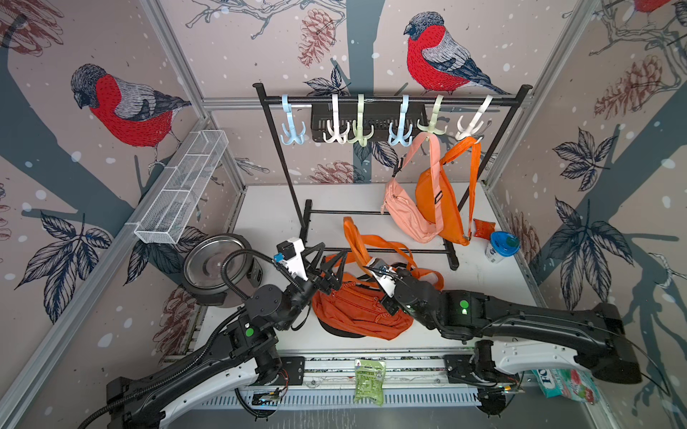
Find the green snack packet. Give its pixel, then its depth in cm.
(370, 374), 73.1 cm
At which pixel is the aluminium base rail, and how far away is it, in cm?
(414, 379), 73.5 cm
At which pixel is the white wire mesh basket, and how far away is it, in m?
(187, 177), 0.825 m
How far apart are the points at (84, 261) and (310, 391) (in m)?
0.623
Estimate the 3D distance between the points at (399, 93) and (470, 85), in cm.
25.0
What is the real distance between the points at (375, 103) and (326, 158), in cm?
57.5
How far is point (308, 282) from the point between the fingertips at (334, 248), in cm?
10.5
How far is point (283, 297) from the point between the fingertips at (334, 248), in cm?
18.1
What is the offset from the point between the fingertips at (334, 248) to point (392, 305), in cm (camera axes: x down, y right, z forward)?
13.1, 13.9, -1.8
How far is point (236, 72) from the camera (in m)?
0.905
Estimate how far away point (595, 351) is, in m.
0.413
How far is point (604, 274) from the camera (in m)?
0.669
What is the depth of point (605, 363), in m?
0.416
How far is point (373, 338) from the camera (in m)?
0.763
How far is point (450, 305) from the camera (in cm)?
51.2
